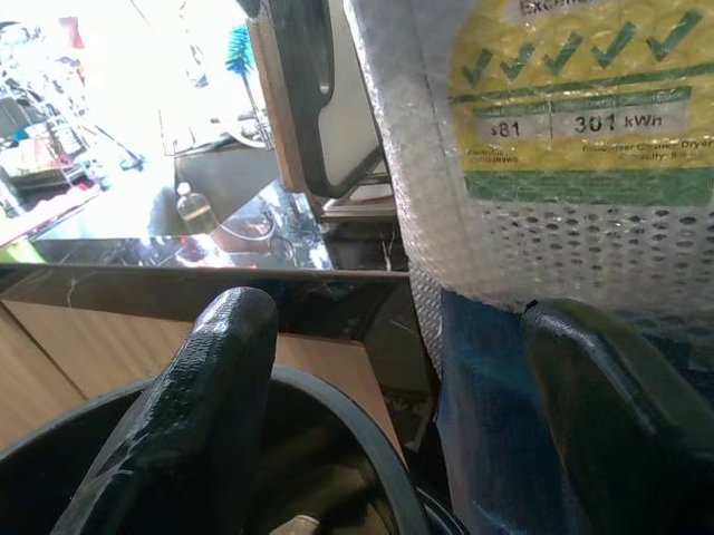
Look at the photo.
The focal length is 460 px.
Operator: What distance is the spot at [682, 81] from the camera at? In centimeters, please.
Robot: about 13.6 centimeters
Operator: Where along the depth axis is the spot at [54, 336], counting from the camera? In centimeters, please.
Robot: about 95.9 centimeters
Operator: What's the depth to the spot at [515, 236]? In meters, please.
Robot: about 0.208 meters
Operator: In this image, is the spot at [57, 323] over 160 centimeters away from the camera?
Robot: no
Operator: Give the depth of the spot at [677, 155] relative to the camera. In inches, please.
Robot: about 5.9 inches
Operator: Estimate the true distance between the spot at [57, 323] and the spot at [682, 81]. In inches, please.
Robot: about 42.5 inches
